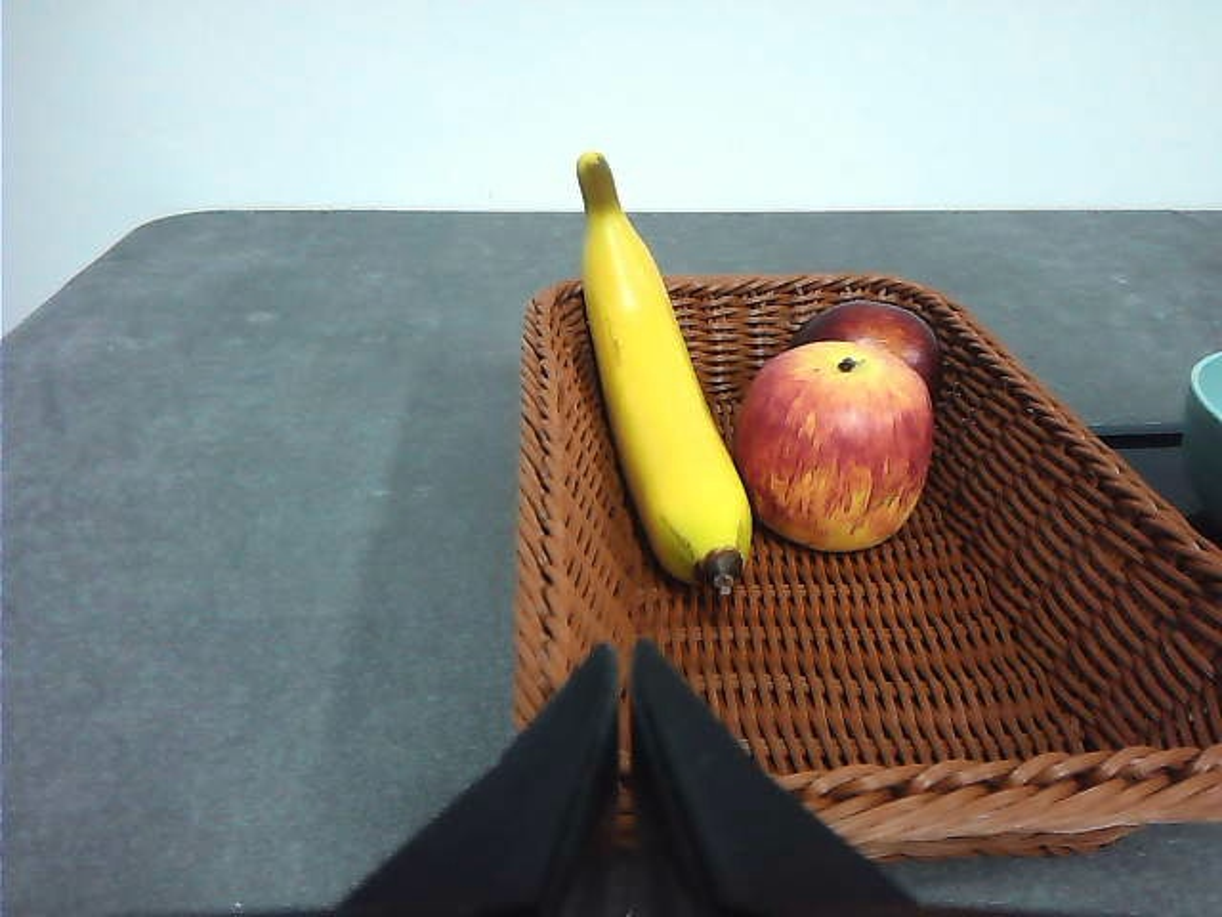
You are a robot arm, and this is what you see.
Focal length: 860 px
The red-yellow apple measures 6.8 centimetres across.
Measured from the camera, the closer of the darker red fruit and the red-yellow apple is the red-yellow apple.
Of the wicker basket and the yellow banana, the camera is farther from the yellow banana.
